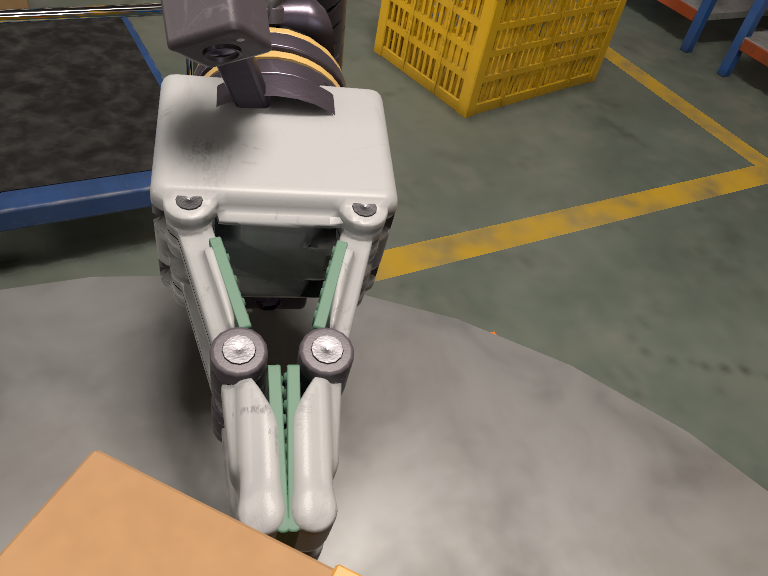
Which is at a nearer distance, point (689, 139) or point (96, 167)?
point (96, 167)

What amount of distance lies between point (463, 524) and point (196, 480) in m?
0.111

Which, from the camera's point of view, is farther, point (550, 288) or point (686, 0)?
point (686, 0)

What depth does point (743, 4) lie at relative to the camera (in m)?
2.615

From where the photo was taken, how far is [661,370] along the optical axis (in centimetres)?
135.5

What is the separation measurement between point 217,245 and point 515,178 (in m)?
1.624

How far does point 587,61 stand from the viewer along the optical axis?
7.158 ft

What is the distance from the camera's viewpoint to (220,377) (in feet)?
0.626

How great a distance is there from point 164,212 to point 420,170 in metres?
1.536

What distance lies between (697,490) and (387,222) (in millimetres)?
198

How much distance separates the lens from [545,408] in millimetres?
340

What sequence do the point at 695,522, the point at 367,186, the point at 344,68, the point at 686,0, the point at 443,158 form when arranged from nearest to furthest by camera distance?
the point at 367,186 < the point at 695,522 < the point at 443,158 < the point at 344,68 < the point at 686,0

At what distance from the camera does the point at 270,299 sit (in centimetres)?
28.1

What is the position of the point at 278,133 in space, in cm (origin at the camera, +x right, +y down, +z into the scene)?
(-3.6, -5.3, 23.9)

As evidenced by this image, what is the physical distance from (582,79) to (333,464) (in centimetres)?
224.8

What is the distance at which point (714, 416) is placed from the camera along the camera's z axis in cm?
129.1

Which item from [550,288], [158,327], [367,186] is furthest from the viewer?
[550,288]

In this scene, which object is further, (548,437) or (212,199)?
(548,437)

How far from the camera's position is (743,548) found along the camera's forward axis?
0.989ft

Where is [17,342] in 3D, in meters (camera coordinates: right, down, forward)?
(-0.167, 0.025, 0.317)

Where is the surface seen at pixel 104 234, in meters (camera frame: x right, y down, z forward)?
(-0.553, -0.106, 1.375)

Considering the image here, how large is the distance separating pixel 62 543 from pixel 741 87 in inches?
108.14

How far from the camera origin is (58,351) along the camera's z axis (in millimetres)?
317
